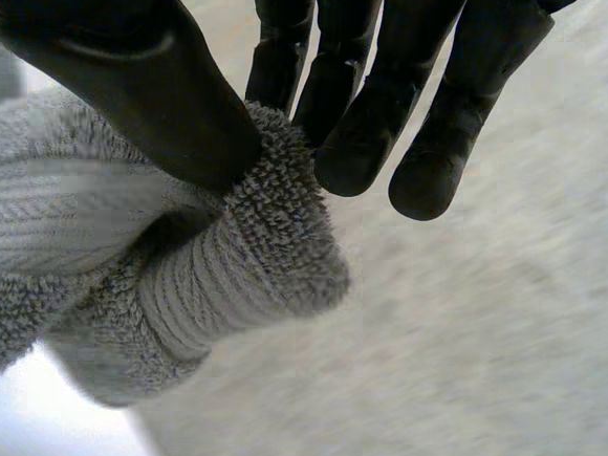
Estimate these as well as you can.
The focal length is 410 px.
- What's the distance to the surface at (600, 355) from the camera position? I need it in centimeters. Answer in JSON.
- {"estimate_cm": 50.5}
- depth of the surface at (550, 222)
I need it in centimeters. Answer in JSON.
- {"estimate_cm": 55.9}
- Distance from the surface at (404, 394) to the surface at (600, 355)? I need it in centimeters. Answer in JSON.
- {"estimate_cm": 23.8}
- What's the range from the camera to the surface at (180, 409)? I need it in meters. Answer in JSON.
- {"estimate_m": 0.619}
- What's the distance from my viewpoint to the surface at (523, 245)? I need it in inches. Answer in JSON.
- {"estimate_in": 22.0}
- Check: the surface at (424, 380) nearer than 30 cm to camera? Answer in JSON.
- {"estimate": false}
